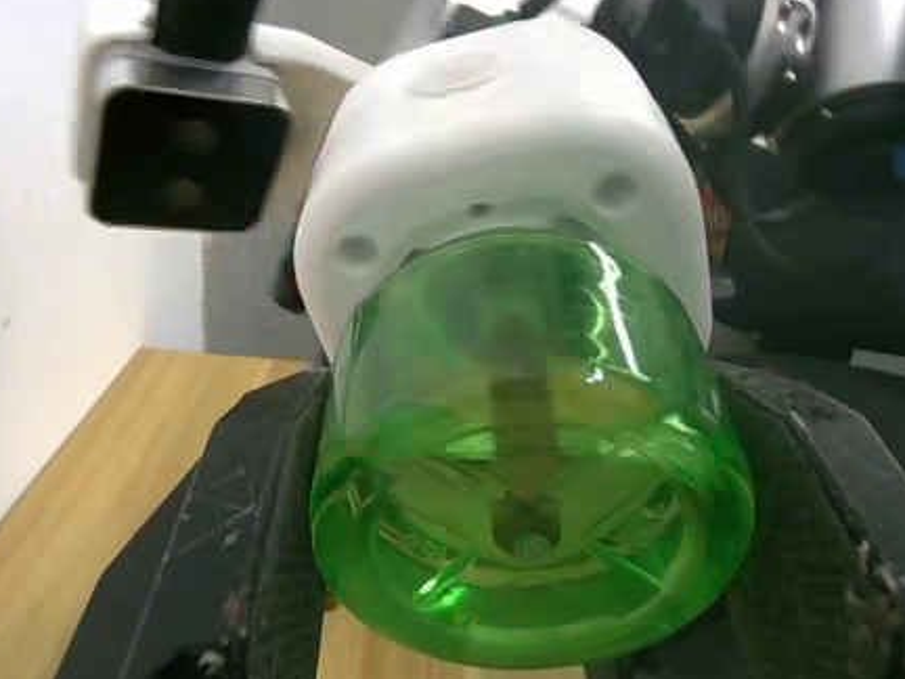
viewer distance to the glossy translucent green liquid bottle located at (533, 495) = 7.6 centimeters.
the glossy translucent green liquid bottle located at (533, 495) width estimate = 4.1 centimeters.
